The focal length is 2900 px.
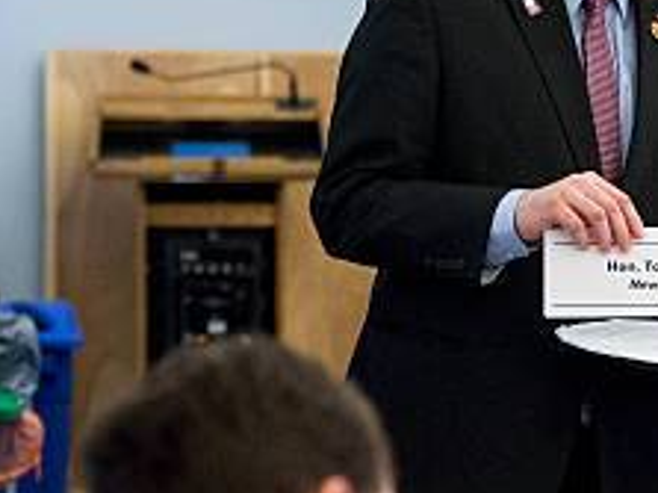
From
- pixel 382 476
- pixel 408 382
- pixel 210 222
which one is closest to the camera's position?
pixel 382 476

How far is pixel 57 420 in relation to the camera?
699cm

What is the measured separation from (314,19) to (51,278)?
4.18ft

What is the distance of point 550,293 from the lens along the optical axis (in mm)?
3499

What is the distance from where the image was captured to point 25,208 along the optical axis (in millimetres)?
9846

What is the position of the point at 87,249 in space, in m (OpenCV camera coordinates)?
(-0.79, 0.01, 9.63)

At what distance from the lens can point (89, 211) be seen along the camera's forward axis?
9635mm

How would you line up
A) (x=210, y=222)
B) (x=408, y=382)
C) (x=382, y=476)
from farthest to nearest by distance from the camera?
(x=210, y=222)
(x=408, y=382)
(x=382, y=476)

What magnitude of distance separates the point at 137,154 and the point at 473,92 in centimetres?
534

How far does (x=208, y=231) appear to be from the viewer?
8997mm

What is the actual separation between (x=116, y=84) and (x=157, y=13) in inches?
12.2

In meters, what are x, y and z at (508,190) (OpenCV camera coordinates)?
(0.23, -0.07, 3.69)

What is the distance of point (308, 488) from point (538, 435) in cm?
196

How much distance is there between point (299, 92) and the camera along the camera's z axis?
9672 mm

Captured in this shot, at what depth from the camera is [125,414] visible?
1845 mm

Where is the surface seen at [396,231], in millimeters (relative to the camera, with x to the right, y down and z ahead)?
(86, -19, 3690)

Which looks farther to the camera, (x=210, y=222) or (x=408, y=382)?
(x=210, y=222)

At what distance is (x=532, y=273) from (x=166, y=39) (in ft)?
20.4

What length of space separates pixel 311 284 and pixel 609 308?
5705 mm

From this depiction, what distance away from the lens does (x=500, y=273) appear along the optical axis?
12.3ft

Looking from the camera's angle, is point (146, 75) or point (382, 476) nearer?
point (382, 476)

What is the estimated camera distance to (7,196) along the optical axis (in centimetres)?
983

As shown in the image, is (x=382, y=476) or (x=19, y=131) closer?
(x=382, y=476)
